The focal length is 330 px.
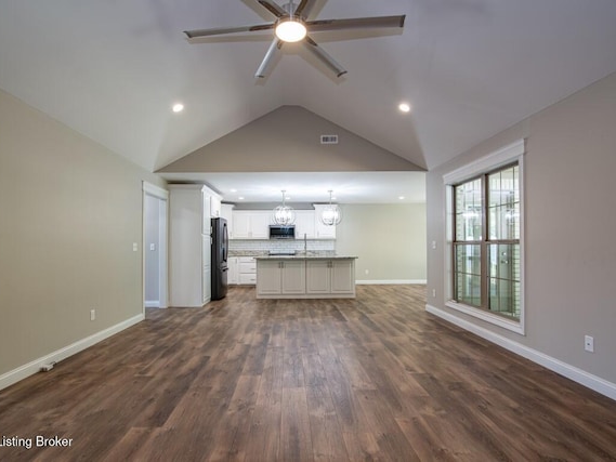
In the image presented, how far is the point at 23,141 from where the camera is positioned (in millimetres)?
2785

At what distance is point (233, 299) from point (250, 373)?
4.16 metres

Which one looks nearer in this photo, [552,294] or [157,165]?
[552,294]

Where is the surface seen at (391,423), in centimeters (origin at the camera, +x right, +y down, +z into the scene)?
(53, 124, 213)

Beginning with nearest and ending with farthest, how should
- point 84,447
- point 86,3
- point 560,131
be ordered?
point 84,447
point 86,3
point 560,131

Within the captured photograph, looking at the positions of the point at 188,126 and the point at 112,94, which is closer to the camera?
the point at 112,94

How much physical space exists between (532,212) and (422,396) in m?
2.15

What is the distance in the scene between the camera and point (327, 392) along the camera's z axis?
257 centimetres

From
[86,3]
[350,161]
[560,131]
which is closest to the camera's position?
[86,3]

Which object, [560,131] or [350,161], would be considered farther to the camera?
[350,161]

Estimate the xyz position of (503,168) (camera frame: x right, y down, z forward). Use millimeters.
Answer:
(2319, -746, 3976)

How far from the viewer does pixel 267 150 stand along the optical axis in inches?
215

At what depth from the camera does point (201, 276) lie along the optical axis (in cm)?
611

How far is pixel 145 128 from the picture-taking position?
418 cm

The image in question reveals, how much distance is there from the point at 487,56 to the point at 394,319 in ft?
12.0

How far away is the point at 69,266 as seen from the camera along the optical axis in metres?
3.36

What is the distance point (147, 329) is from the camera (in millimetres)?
4485

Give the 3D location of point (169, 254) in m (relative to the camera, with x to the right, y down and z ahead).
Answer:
(-2.57, 0.44, 6.01)

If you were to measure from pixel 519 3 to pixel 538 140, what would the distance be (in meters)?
1.35

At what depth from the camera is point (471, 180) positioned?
4.71m

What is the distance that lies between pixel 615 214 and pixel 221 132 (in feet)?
15.9

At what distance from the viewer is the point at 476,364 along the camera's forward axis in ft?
10.6

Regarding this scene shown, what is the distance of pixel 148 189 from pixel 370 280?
664 cm
